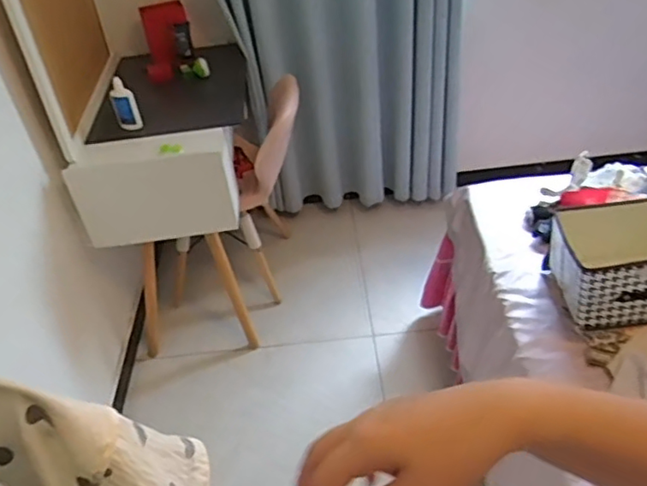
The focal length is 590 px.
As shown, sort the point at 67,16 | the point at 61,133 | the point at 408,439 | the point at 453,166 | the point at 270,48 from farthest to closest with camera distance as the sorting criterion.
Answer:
the point at 453,166
the point at 270,48
the point at 67,16
the point at 61,133
the point at 408,439

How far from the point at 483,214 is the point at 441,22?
1.011 meters

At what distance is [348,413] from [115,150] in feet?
3.202

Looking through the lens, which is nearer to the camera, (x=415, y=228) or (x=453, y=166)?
(x=415, y=228)

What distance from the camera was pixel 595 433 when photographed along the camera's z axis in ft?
1.141

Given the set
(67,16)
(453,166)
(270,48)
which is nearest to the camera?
(67,16)

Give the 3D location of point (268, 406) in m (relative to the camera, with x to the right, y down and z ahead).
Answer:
(-0.163, 0.483, 1.744)

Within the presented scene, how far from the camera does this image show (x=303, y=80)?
7.126 feet

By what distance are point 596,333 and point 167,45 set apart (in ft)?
4.966

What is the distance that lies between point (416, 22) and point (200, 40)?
79.2cm

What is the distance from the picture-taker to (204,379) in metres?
1.817

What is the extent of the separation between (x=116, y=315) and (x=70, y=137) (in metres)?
0.529

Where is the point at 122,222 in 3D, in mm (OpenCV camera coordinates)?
(-547, -55, 1610)

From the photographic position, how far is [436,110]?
2.417 metres

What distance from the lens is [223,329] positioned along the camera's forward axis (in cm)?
201.9

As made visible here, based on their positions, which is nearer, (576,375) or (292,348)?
(576,375)

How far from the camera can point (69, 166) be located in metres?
1.501

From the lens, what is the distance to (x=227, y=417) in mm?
1721

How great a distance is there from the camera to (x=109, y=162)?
1.495 meters

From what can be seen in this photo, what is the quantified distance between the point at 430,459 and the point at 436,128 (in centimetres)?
222.7

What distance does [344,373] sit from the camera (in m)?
1.796

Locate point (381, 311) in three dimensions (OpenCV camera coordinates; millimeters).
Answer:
(195, 230, 2001)

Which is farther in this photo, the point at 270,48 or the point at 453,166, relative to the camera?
the point at 453,166
